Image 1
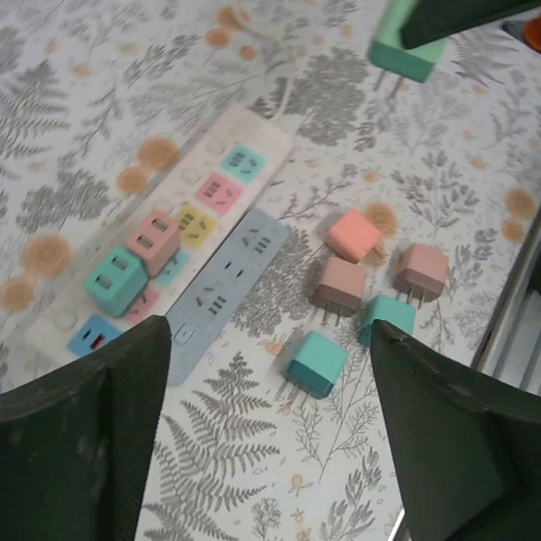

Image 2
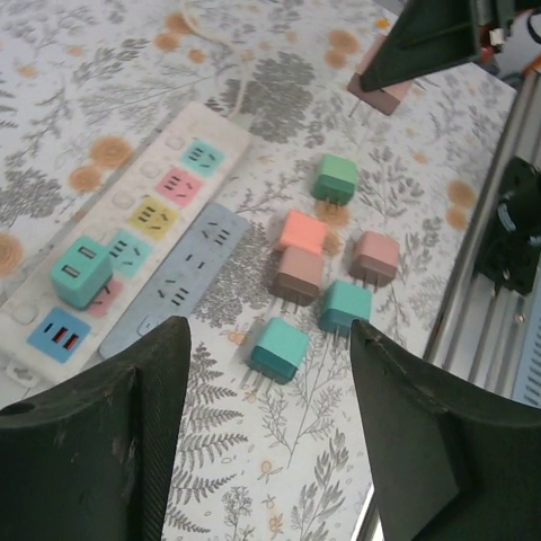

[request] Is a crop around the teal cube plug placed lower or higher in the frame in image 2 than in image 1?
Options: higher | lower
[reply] higher
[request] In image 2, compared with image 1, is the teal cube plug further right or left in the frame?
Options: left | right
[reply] left
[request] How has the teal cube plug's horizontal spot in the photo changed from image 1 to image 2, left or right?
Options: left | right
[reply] left
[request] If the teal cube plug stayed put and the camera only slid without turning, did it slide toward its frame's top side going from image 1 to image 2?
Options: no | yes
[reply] no
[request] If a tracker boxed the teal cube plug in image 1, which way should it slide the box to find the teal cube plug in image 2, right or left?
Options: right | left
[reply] left
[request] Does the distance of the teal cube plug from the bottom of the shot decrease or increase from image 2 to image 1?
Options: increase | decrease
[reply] decrease
